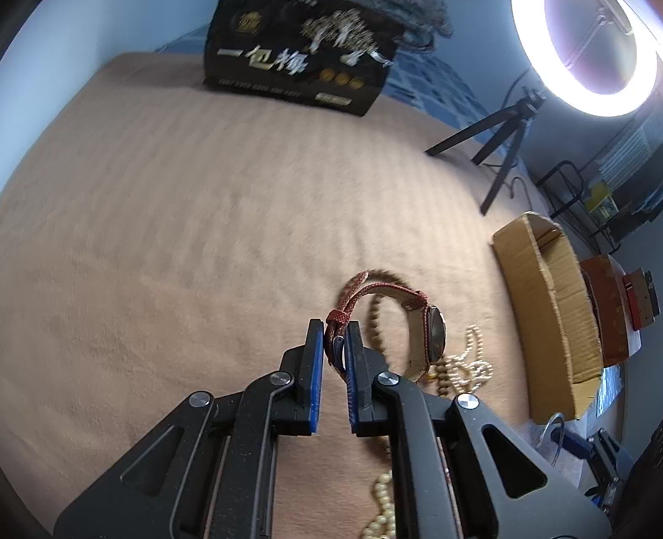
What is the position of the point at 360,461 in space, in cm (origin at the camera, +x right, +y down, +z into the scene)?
(2.0, 13.5, 14.5)

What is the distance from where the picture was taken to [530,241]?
0.23 meters

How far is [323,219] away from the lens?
221 mm

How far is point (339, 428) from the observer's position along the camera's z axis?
6.01 inches

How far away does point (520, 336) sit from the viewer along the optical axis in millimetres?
242

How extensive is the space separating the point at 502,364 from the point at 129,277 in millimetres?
347

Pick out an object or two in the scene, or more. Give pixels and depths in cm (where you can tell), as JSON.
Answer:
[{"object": "watch", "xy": [431, 333], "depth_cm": 11.9}, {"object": "blanket", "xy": [171, 232], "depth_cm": 17.0}, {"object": "ring light", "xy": [593, 49]}]

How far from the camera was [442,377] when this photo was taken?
0.19 m

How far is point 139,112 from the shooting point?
0.20 m

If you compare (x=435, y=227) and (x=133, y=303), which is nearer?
(x=133, y=303)

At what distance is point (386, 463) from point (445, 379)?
8.5 cm

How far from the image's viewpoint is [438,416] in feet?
0.21

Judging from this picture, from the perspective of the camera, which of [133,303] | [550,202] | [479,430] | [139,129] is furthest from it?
[550,202]

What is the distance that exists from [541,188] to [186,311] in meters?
2.26

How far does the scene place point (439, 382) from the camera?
18.8 cm

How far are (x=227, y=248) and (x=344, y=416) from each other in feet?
0.48

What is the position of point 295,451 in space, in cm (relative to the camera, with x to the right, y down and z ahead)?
(-2.3, 11.8, 13.7)

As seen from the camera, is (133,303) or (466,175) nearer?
(133,303)
